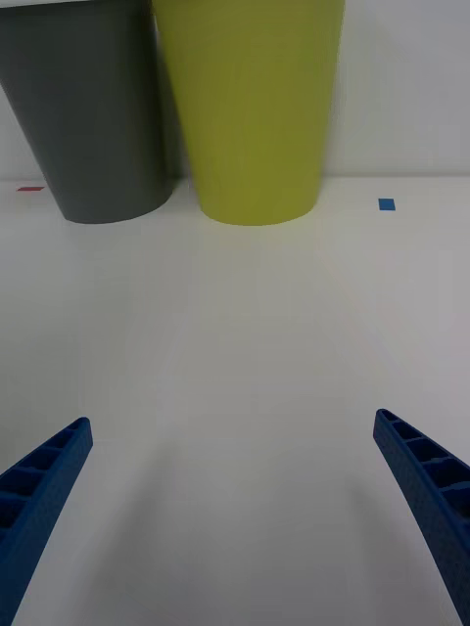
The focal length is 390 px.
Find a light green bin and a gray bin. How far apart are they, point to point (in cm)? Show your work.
Light green bin: at (255, 108), depth ≈ 37.0 cm
Gray bin: at (93, 108), depth ≈ 42.9 cm
Difference in the image plane ≈ 18.1 cm
Depth difference = 42.9 - 37.0 = 5.9 cm
Distance = √(difference in the image plane² + depth difference²) = √(18.1² + 5.9²) = 19.0 cm
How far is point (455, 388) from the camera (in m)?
0.25
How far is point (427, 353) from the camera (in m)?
0.27
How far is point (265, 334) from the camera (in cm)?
31.6
